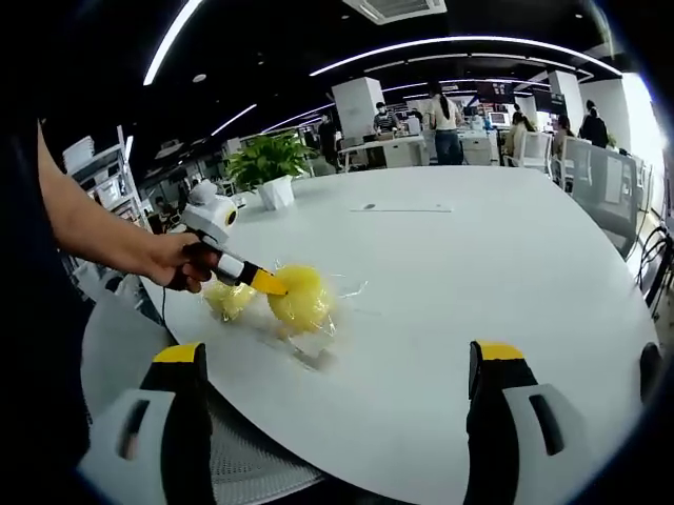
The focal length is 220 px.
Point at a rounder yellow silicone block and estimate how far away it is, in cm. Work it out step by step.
Position in the image: (302, 309)
Edge pixels: (286, 323), (313, 269)
Size in the image = √((313 - 286)² + (323 - 269)²) = 60 px
Real size ≈ 7.9 cm
Depth = focal length · real size / size in the image = 220 · 7.9 / 60 = 29.0 cm
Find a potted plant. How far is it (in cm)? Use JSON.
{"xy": [265, 167], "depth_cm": 79.4}
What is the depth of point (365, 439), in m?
0.144
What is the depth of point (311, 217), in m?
0.725
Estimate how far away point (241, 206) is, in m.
1.234
